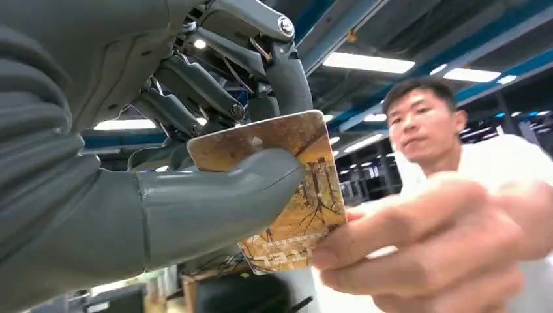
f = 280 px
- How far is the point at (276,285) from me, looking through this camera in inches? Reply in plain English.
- Close to 27.2 inches.
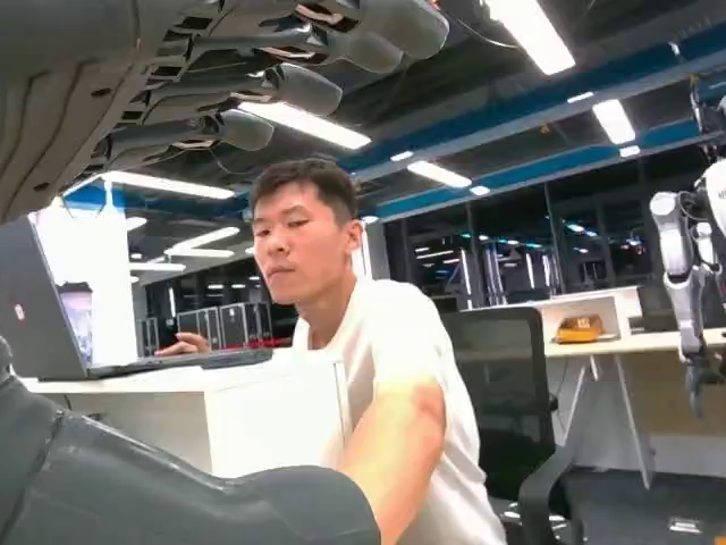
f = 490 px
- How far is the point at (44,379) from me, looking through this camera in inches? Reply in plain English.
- Close to 25.7 inches.
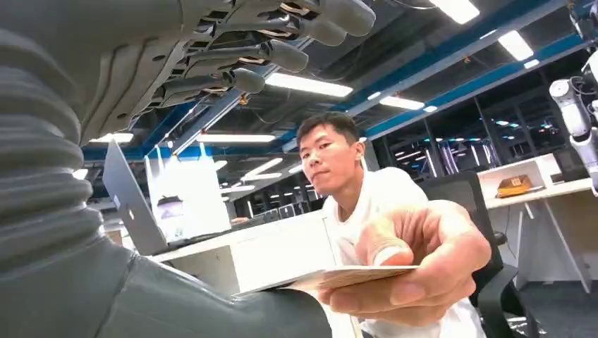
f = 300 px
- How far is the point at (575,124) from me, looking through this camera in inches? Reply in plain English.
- Close to 52.1 inches.
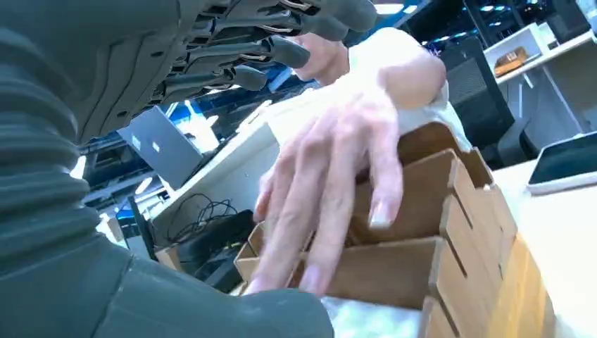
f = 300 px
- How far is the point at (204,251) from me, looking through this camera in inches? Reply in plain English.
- Close to 28.9 inches.
